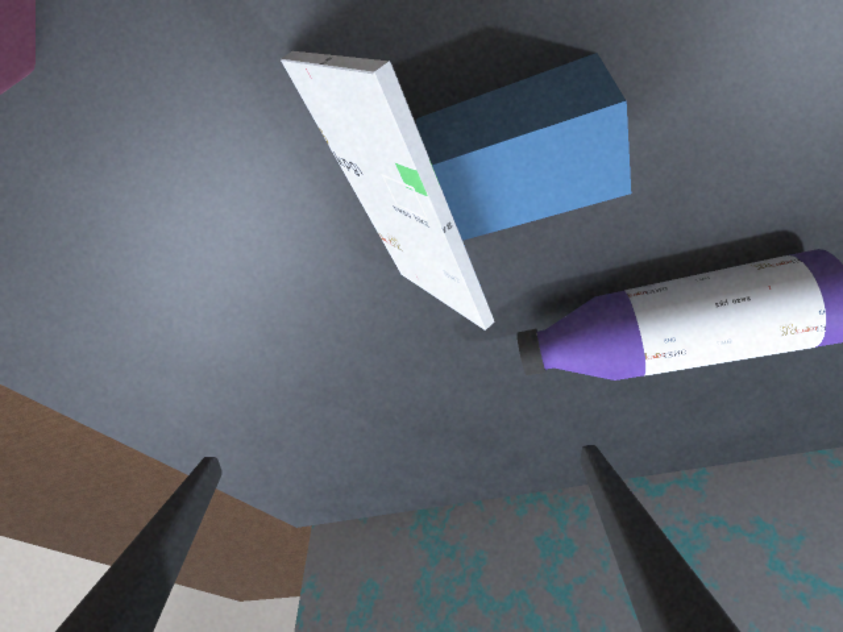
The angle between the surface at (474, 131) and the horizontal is 90°.
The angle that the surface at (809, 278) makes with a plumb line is 13°.
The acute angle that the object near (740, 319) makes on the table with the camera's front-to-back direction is 69°.
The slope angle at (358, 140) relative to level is 50°.
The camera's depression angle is 41°.
